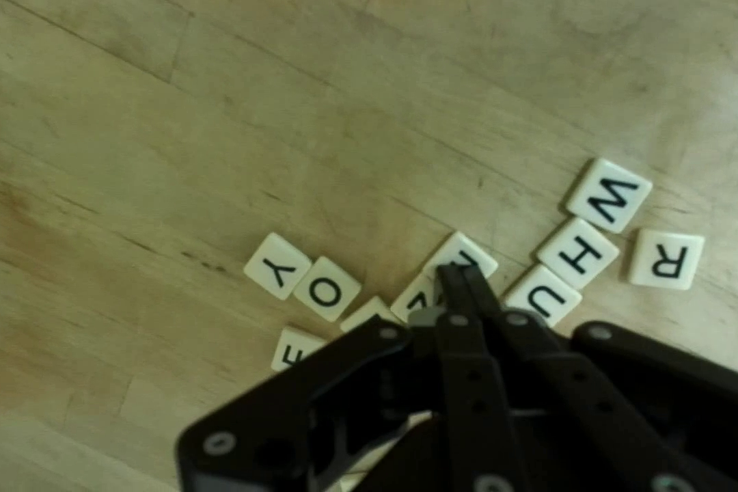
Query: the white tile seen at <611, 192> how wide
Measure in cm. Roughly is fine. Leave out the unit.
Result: 2
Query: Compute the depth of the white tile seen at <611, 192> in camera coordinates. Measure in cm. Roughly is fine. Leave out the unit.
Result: 15
